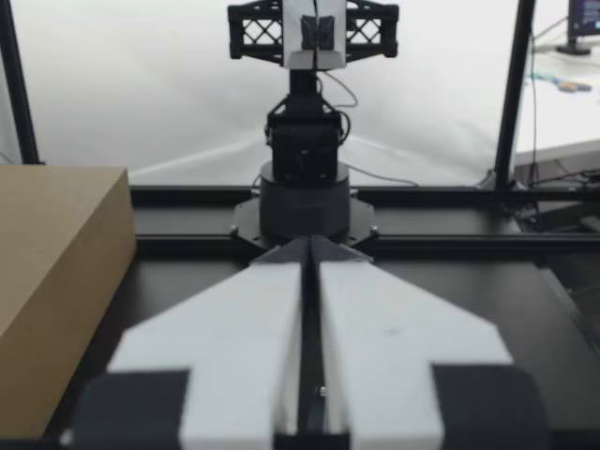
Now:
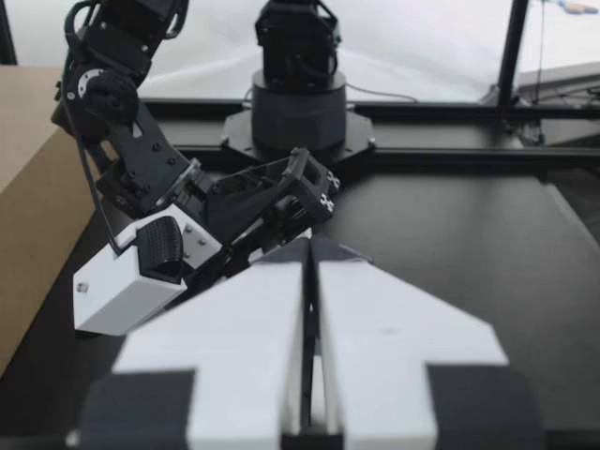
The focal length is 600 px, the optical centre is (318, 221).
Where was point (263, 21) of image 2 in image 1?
[272, 124]
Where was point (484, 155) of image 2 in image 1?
[483, 241]
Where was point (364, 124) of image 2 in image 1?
[366, 211]
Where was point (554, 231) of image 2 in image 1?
[553, 319]
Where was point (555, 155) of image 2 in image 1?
[552, 240]
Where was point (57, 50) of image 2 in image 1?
[75, 141]
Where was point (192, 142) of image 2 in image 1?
[202, 230]
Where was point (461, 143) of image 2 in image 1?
[461, 228]
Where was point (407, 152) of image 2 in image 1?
[409, 239]
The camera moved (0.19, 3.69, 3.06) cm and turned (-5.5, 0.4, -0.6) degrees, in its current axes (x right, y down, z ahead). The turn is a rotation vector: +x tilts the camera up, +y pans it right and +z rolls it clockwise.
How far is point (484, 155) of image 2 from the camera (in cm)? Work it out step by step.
Match in image 1: (483, 241)
Lens distortion: small
Corrected for the turn = (483, 241) rotated by (5.5, -0.4, 0.6) degrees = (479, 185)
Disparity in y = 185 - 155 = 30 px
Pixels from centre = 185 - 221 = -36 px
Depth = (focal length * move down - pixels from centre * move ahead) / disparity = (600 * 3.69 - (-36) * 3.06) / 30 = (2214 - (-110.16)) / 30 = 2324.16 / 30 = 77.5 cm
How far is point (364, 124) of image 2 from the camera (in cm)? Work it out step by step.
Match in image 1: (366, 211)
Lens distortion: small
Corrected for the turn = (366, 211) rotated by (5.5, -0.4, 0.6) degrees = (362, 154)
Disparity in y = 154 - 124 = 30 px
Pixels from centre = 154 - 221 = -67 px
Depth = (focal length * move down - pixels from centre * move ahead) / disparity = (600 * 3.69 - (-67) * 3.06) / 30 = (2214 - (-205.02)) / 30 = 2419.02 / 30 = 80.6 cm
